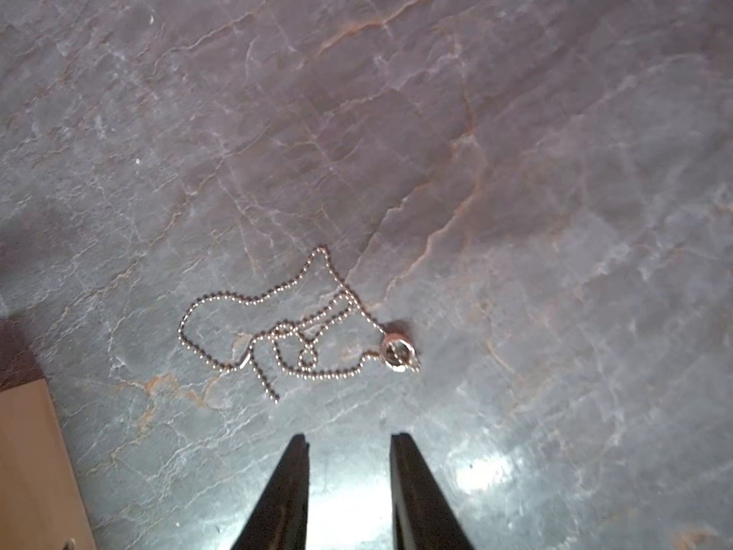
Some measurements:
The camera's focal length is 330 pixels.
The 3D distance between pixel <609, 540> and pixel <479, 304> comes to 0.119 m.
Measured in 3D, the distance from pixel <662, 49> to pixel <4, 264> is 0.324 m.
The distance between the lens and pixel <662, 49> is 0.152 m.
The camera is separated from pixel <448, 21> by 0.151 m.
The camera sees pixel <698, 269> at a depth of 0.158 m.
Pixel <609, 540> has a depth from the camera of 0.165 m.
Pixel <4, 264> lies at roughly 0.156 m from the camera.
Between pixel <448, 21> and pixel <357, 225>, the distance is 0.095 m.
